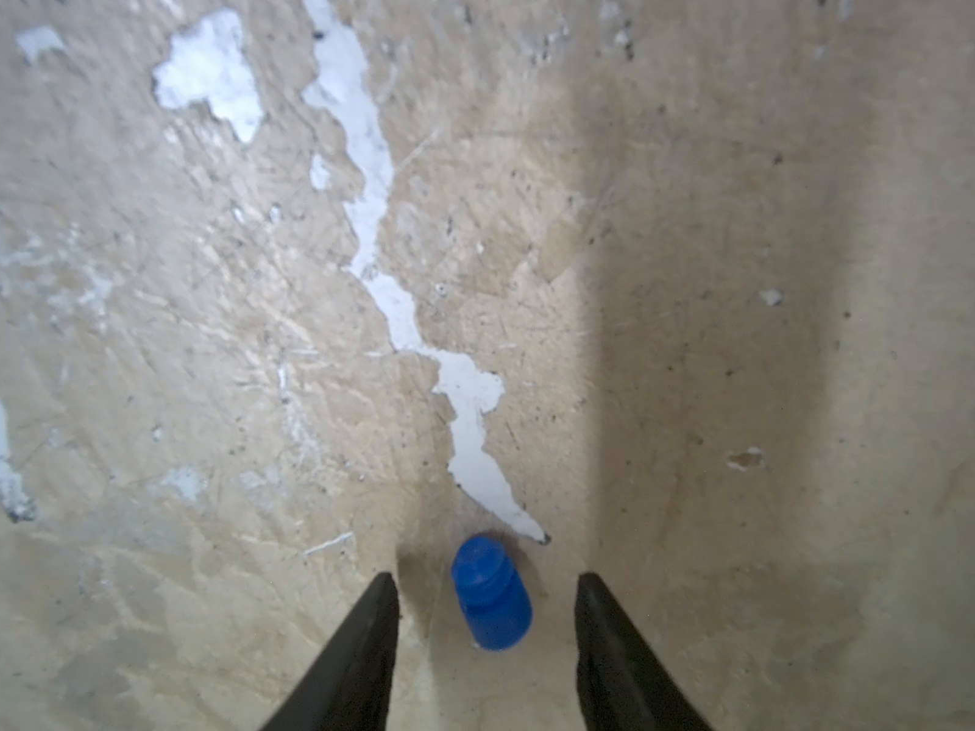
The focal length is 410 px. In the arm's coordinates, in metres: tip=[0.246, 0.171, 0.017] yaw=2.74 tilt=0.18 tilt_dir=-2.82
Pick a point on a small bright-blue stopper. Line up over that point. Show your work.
Small bright-blue stopper: at (490, 595)
Going straight down, the gripper lands at: (488, 598)
Offset right in the image ≈ 0.001 m
Offset up in the image ≈ 0.004 m
Image right, in the arm's axes = (cos(yaw), sin(yaw)) = (cos(2.74), sin(2.74)) = (-0.920, 0.391)
Image up, in the arm's axes = (-sin(yaw), cos(yaw)) = (-0.391, -0.920)
Move = offset right × image right + offset up × image up = 0.001 × (-0.920, 0.391) + 0.004 × (-0.391, -0.920) = (-0.002, -0.003) m
Goal = tip + move = (0.246, 0.171) + (-0.002, -0.003) = (0.244, 0.168) m
Length of the move = √((-0.002)² + (-0.003)²) = 0.004 m
Lined up already (within 0.02 m)? 0.004 < 0.02, so yes
